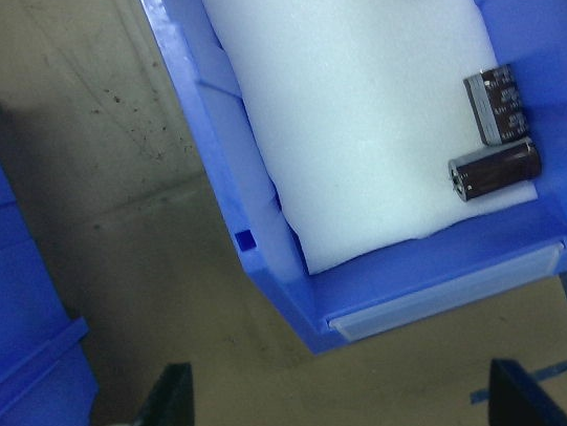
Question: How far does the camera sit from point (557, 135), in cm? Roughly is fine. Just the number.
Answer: 29

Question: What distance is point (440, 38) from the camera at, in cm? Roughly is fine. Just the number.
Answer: 33

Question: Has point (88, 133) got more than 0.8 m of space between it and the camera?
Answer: nope

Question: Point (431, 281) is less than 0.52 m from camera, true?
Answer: yep

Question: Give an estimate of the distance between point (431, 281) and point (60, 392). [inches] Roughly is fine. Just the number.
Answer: 11

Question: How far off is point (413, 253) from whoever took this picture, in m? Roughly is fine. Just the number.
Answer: 0.34

